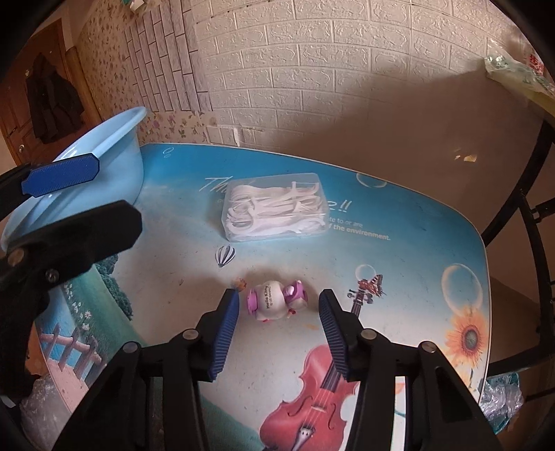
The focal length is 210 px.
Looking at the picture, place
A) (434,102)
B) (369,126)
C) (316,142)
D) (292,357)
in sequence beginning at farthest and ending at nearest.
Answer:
(316,142) → (369,126) → (434,102) → (292,357)

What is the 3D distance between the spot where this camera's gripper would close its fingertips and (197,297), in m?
0.058

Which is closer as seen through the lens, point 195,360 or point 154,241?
point 195,360

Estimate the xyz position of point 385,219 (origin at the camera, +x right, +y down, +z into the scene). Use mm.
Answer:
(95, -17, 170)

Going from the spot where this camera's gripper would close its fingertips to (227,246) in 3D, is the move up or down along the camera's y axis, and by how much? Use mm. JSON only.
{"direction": "up", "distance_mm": 30}

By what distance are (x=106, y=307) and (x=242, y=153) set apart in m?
0.233

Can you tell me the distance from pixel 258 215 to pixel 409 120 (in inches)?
20.98

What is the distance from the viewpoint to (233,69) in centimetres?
54.2

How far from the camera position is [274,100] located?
1.918 feet

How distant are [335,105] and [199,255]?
57.0cm

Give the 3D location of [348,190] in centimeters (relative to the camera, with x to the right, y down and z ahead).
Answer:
(6.9, -4.7, 19.7)

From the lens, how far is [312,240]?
0.161 m

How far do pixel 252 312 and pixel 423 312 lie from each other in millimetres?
117

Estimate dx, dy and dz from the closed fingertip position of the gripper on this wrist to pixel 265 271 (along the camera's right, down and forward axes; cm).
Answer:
(-1.0, -1.3, 1.8)

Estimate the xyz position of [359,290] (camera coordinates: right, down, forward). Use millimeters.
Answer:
(55, 35, 133)

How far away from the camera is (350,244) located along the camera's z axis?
6.16 inches

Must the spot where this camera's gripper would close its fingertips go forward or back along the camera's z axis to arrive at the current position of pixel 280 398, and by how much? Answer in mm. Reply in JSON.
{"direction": "back", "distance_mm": 35}

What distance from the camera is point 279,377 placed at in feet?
0.335

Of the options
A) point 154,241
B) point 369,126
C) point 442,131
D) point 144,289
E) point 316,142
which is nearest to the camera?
point 144,289

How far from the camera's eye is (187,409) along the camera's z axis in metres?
0.041

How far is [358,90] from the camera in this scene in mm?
435

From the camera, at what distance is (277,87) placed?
0.544 m

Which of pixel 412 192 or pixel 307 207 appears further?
pixel 412 192

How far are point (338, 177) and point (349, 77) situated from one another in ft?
1.425

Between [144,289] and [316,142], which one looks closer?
[144,289]

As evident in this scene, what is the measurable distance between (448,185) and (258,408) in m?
0.694

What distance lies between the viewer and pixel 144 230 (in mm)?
183
